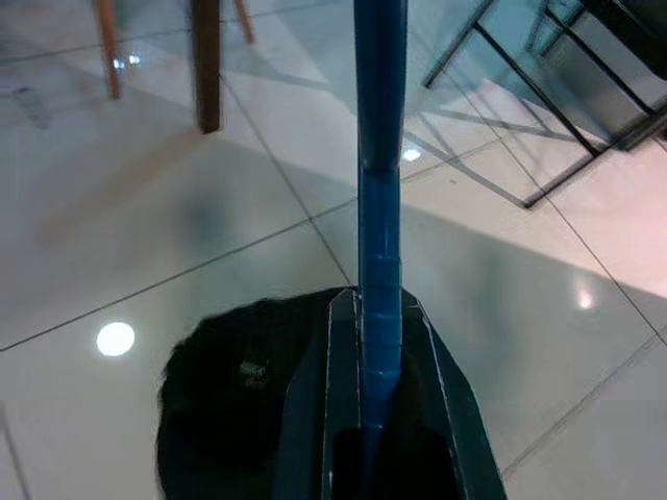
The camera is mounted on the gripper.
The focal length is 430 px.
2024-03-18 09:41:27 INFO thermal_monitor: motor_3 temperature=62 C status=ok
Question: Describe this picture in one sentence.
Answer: A blue bar runs down the middle of the view to a dark gripper, above a shiny light tiled floor with furniture legs near the top.

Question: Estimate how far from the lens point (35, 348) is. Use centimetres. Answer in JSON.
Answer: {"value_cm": 73.3}

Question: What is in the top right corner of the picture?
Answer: It is part of a piece of furniture with a thin black metal frame.

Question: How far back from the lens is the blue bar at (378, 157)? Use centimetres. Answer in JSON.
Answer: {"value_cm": 7.2}

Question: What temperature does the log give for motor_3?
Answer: The log gives 62 C for motor_3.

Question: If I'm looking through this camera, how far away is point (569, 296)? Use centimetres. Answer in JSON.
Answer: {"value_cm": 92.6}

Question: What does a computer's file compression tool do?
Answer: It makes files take up less space.

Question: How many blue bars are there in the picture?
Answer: There is one blue bar.

